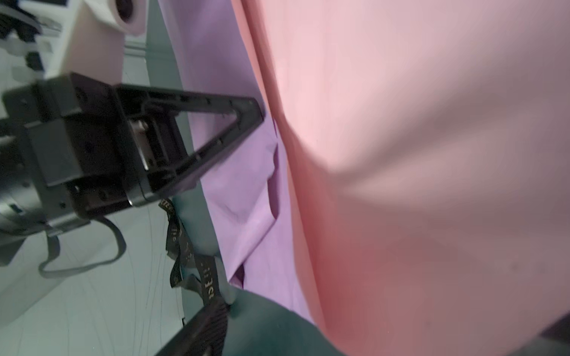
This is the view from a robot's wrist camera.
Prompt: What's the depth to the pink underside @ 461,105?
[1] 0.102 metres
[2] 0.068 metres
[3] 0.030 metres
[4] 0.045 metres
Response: 2

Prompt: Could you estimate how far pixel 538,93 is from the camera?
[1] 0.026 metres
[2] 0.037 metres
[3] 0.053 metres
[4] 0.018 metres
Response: 3

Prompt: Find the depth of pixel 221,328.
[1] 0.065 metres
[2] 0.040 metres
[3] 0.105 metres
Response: 3

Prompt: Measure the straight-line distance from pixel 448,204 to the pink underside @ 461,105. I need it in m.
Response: 0.030 metres.

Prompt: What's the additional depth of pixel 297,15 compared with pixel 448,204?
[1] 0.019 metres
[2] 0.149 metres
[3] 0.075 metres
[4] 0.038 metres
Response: 4

